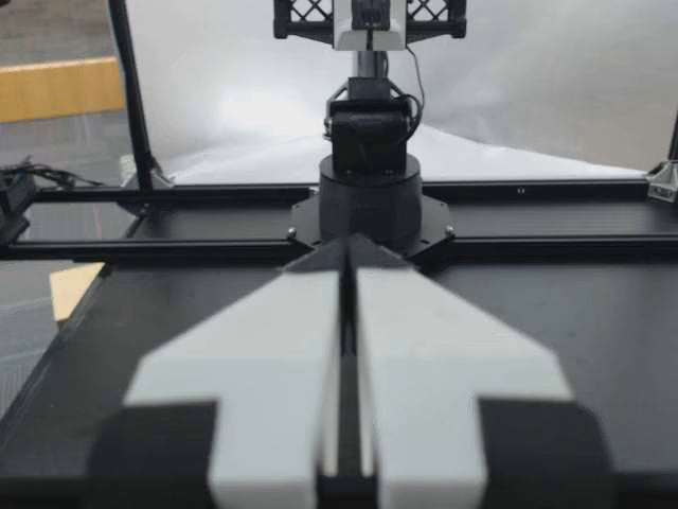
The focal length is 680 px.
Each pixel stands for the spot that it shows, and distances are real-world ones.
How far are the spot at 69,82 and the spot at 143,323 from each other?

The straight-line distance between the spot at 69,82 and the spot at 143,323 is 254.2 centimeters.

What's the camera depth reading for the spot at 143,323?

The spot at 143,323 appears at a camera distance of 67.6 centimeters.

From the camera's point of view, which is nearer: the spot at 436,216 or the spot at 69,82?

Of the two, the spot at 436,216 and the spot at 69,82, the one nearest the camera is the spot at 436,216.

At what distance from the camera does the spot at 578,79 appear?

The spot at 578,79 is at a depth of 101.4 centimeters.

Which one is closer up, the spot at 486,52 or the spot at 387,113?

For the spot at 486,52 versus the spot at 387,113, closer to the camera is the spot at 387,113.

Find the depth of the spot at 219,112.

The distance from the camera to the spot at 219,112 comes out to 102.5 centimeters.

